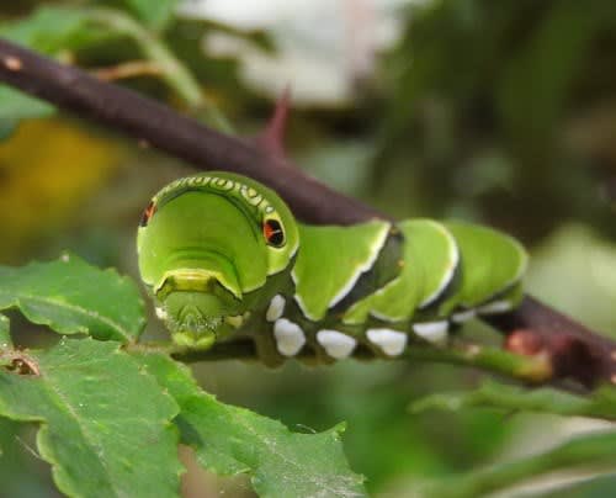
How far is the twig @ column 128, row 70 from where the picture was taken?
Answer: around 17.0 centimeters
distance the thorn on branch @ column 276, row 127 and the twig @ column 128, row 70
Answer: around 2.1 centimeters
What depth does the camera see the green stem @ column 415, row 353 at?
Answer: around 15.2 centimeters
